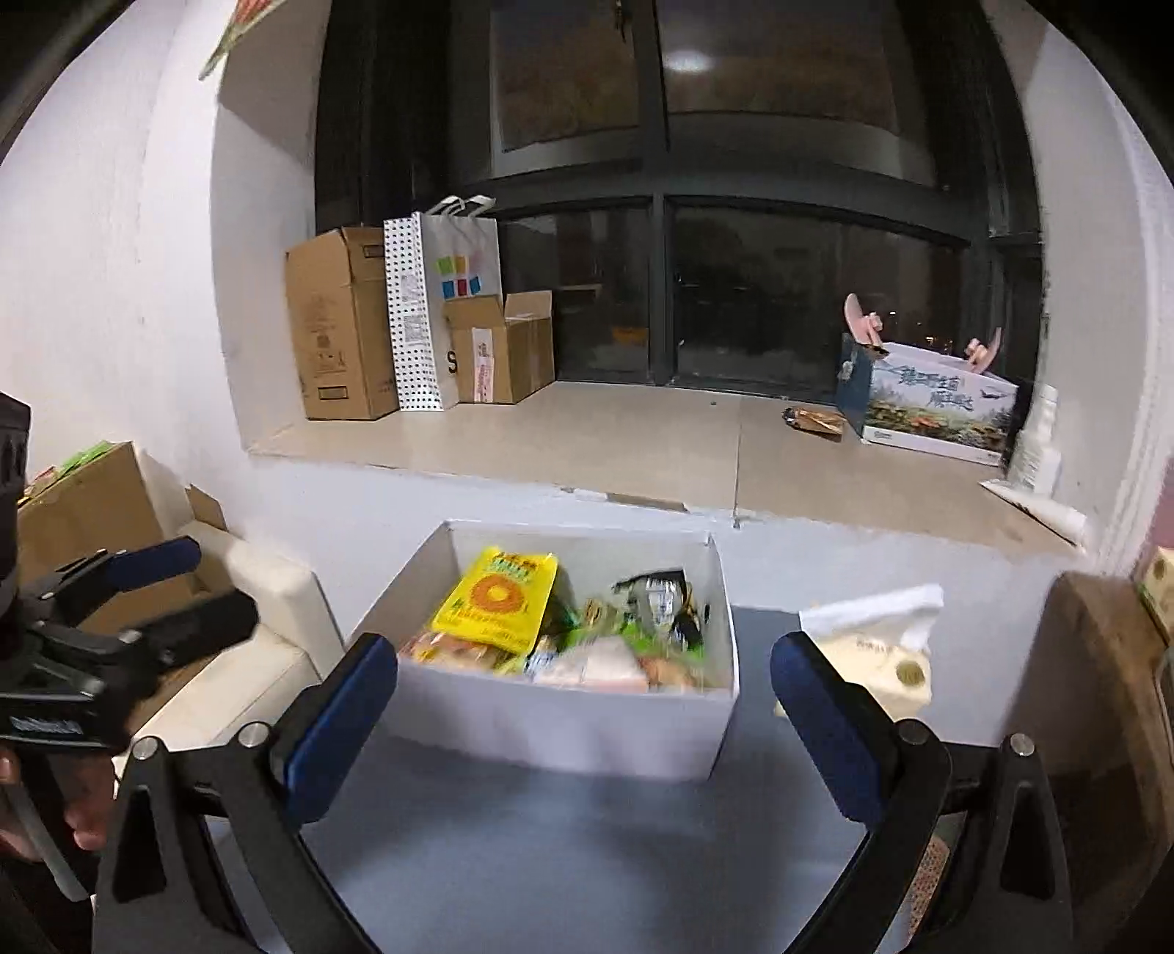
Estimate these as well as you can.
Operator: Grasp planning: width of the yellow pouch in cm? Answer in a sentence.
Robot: It measures about 8.2 cm.
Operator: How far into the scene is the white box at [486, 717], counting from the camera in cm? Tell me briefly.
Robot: 30.4 cm or so.
